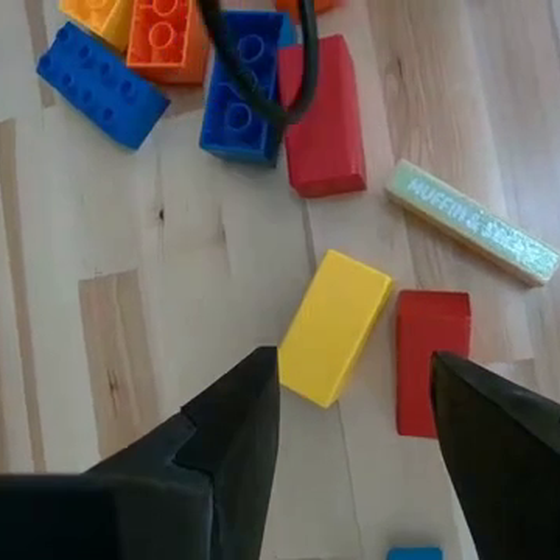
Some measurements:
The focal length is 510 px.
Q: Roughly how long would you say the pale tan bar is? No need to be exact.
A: 7 centimeters
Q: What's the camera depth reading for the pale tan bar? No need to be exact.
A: 20 centimeters
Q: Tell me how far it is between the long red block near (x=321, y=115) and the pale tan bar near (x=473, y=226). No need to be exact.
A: 8 centimeters
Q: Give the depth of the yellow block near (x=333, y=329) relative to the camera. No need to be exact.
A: 21 centimeters
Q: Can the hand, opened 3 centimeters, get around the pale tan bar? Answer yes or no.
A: yes
